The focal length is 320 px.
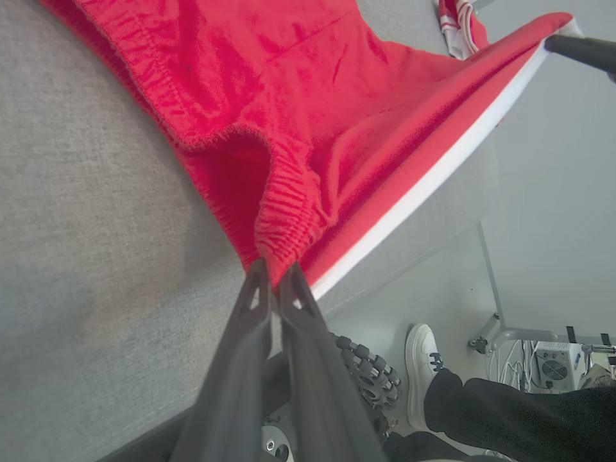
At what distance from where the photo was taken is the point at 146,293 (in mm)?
141

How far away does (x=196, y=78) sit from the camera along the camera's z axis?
13.9 cm

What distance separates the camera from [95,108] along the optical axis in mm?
121

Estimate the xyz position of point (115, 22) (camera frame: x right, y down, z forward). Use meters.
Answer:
(-0.081, -0.088, 0.122)

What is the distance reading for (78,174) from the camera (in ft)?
0.385

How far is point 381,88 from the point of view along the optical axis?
23.8 centimetres

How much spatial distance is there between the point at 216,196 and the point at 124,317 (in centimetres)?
6.8

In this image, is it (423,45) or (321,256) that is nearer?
(321,256)

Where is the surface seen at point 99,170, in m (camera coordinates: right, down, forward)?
(-0.086, -0.025, 0.123)

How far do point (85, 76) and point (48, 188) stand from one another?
0.158 ft

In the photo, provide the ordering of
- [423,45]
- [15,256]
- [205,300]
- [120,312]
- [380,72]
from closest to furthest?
[15,256], [120,312], [205,300], [380,72], [423,45]

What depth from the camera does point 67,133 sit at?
0.375 ft

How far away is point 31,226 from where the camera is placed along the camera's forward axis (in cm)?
10.7

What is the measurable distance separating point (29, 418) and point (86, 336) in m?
0.036

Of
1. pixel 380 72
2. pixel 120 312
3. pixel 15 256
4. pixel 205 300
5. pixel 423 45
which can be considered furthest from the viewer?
pixel 423 45

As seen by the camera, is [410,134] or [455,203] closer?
[410,134]

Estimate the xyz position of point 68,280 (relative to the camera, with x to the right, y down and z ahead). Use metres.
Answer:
(-0.095, 0.020, 0.118)

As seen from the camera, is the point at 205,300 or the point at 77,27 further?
the point at 205,300

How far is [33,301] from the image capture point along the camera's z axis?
110mm

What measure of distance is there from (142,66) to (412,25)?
32.5cm

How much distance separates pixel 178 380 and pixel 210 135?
122 millimetres

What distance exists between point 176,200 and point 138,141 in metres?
0.031

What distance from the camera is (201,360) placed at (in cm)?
16.4
